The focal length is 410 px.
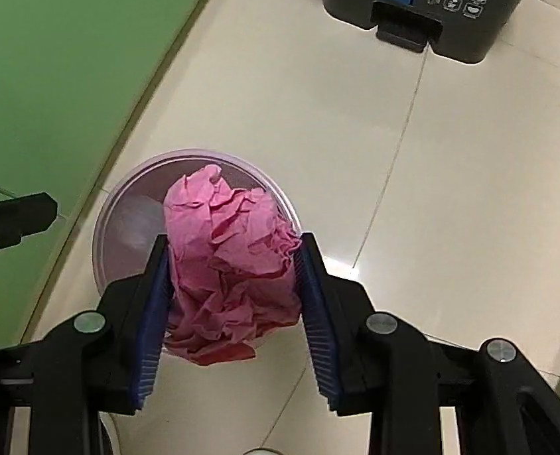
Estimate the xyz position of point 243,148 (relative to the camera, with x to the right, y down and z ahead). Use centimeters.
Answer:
(-6.3, -13.5, 69.4)

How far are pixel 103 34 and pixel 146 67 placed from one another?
0.153m

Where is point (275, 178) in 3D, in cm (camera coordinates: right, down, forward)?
(-0.7, -8.3, 68.3)

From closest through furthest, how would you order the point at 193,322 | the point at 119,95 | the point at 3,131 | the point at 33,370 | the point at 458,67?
the point at 33,370 < the point at 193,322 < the point at 3,131 < the point at 119,95 < the point at 458,67

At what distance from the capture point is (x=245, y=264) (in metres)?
0.115

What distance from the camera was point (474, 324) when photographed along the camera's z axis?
61.5 centimetres

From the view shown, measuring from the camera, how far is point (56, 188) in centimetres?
56.6

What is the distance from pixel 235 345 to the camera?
0.119 metres

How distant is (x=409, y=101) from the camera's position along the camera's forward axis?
2.251ft

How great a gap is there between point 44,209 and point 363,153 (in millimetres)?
588

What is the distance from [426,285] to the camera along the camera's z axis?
2.076 feet

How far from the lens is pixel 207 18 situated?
748 millimetres

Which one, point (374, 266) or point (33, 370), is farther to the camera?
point (374, 266)

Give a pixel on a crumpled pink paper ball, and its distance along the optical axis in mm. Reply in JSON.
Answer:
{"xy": [224, 255], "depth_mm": 115}

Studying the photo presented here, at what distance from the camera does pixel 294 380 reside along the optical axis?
624mm

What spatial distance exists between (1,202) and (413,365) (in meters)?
0.154

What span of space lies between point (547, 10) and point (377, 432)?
1.011 metres

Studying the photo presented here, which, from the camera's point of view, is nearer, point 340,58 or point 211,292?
point 211,292
